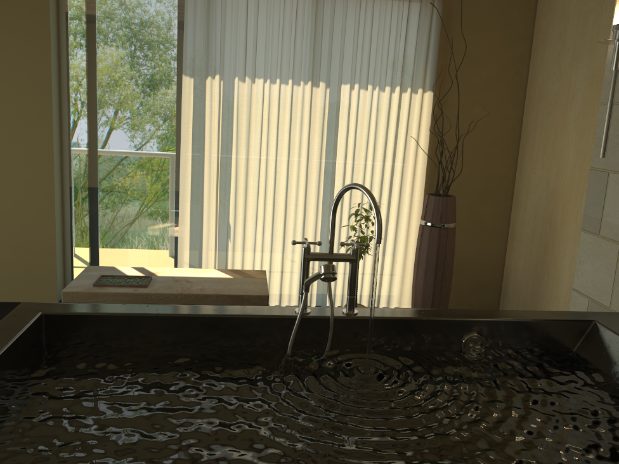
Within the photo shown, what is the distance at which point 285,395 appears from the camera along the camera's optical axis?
62.1 inches

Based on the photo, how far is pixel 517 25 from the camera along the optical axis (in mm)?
3950

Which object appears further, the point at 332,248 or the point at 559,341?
the point at 559,341

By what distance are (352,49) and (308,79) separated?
14.4 inches

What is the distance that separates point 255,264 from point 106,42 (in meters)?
1.84

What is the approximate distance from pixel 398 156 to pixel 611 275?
5.83 ft

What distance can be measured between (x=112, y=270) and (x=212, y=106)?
127 cm

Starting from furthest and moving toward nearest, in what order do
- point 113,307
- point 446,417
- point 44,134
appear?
1. point 44,134
2. point 113,307
3. point 446,417

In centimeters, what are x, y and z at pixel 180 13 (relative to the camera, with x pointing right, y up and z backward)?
(-89, 150, -384)

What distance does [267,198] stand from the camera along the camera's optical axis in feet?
13.0

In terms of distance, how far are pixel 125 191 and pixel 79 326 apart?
2414mm

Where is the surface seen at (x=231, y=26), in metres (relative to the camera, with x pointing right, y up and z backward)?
(-0.52, 1.37, -3.71)

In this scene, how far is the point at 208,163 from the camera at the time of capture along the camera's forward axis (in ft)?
12.7

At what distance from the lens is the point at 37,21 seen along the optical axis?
3608 mm

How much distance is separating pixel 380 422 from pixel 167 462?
0.54m

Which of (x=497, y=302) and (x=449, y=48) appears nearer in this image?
(x=449, y=48)

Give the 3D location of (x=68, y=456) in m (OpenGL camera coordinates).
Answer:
(-0.53, -0.49, -1.25)

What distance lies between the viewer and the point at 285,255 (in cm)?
406

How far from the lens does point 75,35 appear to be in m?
3.81

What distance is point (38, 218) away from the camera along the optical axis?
3864mm

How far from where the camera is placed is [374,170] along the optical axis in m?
4.00

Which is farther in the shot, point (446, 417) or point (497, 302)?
point (497, 302)

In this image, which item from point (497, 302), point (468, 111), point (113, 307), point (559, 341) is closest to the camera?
point (113, 307)
